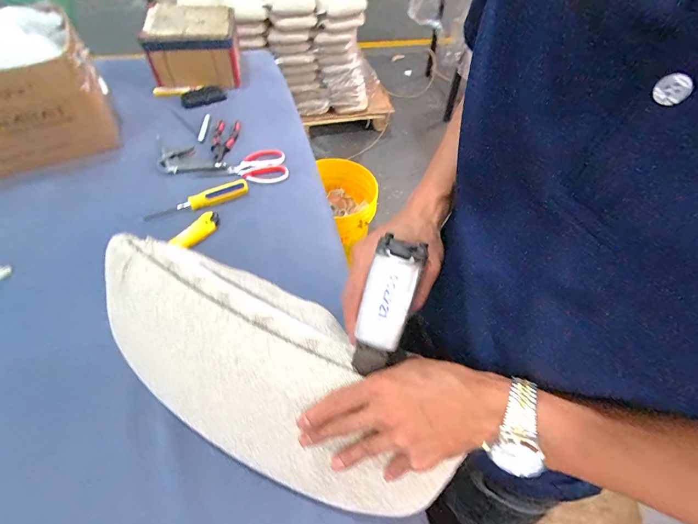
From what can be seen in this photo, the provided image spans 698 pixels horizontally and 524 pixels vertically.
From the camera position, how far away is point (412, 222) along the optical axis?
336 mm

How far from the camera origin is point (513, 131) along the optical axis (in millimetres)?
286

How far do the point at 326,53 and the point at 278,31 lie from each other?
252 mm

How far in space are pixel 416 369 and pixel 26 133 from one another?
895 mm

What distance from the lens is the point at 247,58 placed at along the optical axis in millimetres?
1115

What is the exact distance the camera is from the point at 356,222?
50.50 inches

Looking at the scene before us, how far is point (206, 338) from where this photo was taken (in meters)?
0.352

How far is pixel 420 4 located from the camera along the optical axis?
6.418ft

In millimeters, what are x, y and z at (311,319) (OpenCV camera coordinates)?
(-40, 62, 382)

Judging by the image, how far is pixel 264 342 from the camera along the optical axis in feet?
1.100

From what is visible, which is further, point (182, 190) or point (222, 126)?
point (222, 126)

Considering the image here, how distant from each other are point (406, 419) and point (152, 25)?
3.229ft

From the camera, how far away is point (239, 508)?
64.0 cm

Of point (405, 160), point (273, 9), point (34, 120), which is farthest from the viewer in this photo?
point (405, 160)

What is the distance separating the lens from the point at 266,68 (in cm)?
108.4

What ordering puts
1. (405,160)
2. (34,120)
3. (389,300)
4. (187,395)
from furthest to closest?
(405,160)
(34,120)
(187,395)
(389,300)

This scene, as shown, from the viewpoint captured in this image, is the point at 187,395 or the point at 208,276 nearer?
the point at 208,276

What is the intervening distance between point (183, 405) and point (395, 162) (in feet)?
6.013

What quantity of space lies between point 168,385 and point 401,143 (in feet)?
6.446

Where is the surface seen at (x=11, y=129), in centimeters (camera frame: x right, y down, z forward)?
(-66.4, -26.1, 69.1)

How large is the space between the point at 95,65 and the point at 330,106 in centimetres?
146.4

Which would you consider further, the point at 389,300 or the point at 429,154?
the point at 429,154

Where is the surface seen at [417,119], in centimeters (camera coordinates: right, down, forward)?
(44.6, -92.1, 227.0)
